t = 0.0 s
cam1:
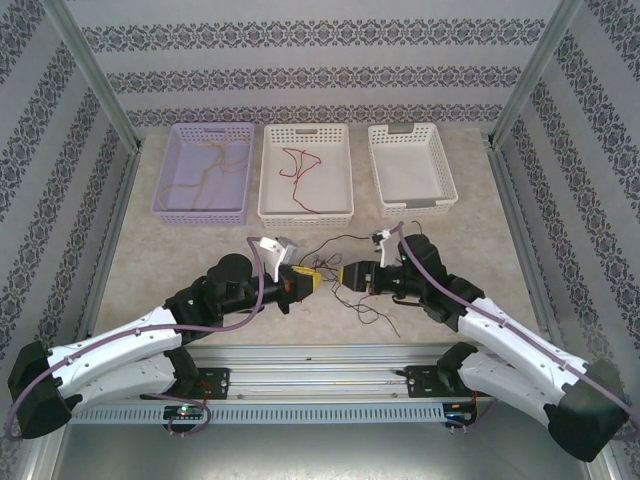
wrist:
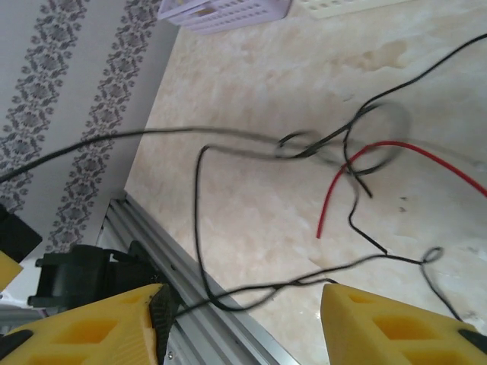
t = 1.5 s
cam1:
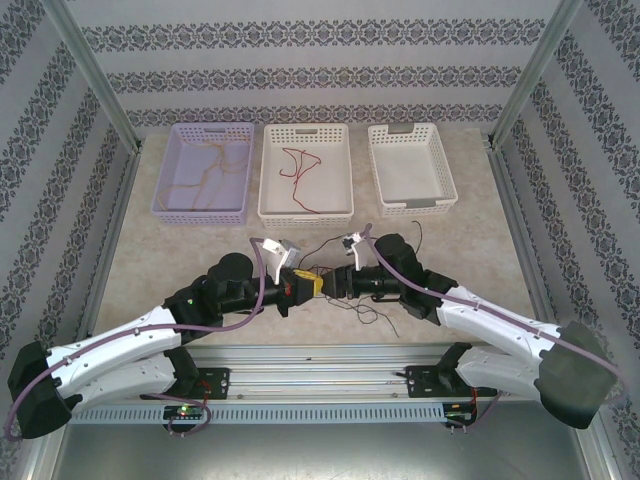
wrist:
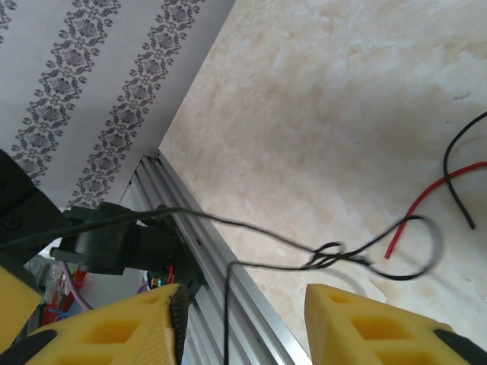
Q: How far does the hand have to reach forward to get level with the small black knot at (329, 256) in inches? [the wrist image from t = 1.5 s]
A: 5.5
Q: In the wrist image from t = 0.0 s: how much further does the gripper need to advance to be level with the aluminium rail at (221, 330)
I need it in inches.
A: 6.4
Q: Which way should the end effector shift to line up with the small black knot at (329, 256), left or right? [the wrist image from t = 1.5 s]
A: right
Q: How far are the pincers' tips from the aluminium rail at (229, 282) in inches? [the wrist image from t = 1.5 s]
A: 10.5
